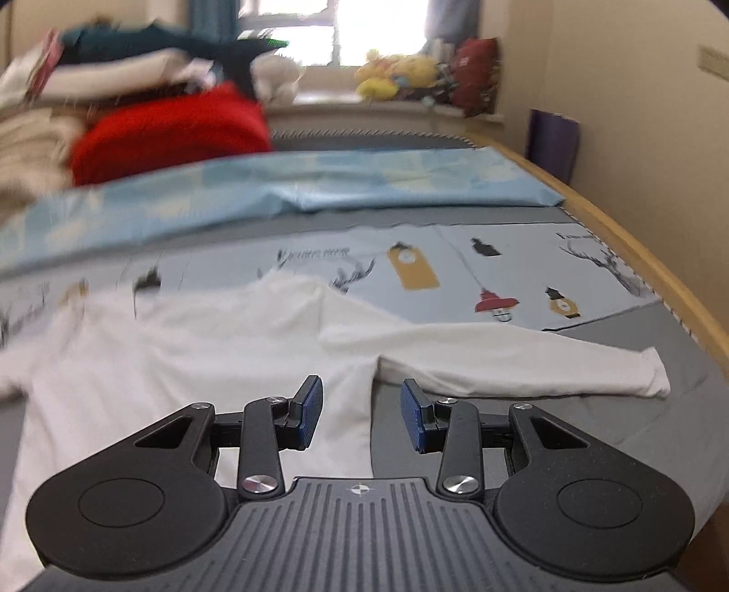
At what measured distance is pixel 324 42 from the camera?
1.601 meters

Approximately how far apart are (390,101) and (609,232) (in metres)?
0.970

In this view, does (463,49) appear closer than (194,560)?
No

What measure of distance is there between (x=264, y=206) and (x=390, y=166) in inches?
14.71

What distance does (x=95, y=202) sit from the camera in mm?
662

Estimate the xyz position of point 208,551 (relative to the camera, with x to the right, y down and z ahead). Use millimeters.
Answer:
(-24, 37, 39)

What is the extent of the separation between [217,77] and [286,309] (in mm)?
842

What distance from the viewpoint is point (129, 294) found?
47.9cm

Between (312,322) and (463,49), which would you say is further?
(463,49)

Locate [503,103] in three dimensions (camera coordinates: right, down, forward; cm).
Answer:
(60.2, -88.6, 119.2)

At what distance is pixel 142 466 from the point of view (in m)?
0.055

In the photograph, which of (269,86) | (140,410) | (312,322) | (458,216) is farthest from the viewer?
(269,86)

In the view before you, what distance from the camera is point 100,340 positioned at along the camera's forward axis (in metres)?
0.393

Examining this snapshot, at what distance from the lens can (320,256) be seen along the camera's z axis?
57.0 cm

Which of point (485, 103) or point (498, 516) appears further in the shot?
point (485, 103)

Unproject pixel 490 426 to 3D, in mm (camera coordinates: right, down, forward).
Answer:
(34, 32, 84)

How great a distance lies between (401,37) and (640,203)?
167.8 cm

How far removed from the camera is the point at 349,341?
0.421 meters

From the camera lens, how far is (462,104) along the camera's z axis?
122.9 centimetres

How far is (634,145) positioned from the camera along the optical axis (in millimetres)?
800

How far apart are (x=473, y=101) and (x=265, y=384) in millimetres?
1387

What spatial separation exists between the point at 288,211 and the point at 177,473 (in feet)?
2.262

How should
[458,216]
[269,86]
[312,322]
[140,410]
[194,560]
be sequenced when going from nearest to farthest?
[194,560] → [140,410] → [312,322] → [458,216] → [269,86]
